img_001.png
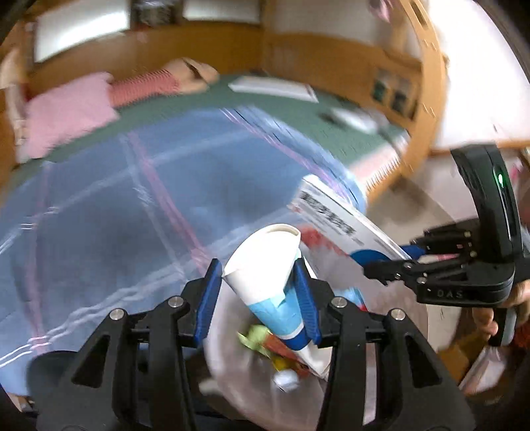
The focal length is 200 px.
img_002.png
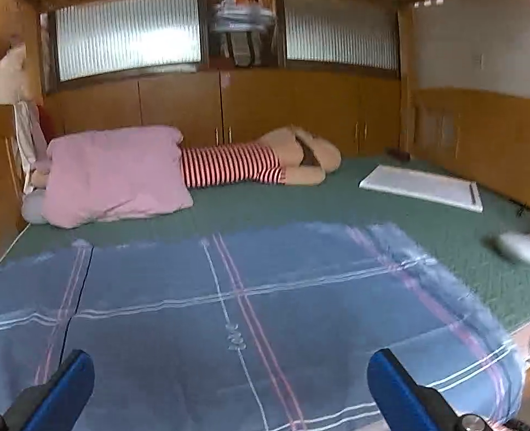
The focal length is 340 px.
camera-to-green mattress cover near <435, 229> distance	90.3cm
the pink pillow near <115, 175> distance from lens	103.7cm
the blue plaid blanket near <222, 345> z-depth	48.4cm
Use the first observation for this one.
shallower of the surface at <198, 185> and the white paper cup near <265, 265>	the white paper cup near <265, 265>
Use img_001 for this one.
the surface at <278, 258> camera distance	10.9cm
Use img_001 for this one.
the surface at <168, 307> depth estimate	7.2cm
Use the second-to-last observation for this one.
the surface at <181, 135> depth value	55.1cm
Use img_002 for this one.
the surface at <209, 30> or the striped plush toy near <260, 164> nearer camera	the striped plush toy near <260, 164>
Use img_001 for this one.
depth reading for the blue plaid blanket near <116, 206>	34.0cm
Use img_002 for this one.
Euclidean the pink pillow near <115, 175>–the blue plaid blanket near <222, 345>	77.8cm
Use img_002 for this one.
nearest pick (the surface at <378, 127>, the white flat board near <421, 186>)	the white flat board near <421, 186>
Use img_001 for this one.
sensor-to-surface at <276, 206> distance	37.5cm
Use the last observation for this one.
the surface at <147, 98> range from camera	145.8cm
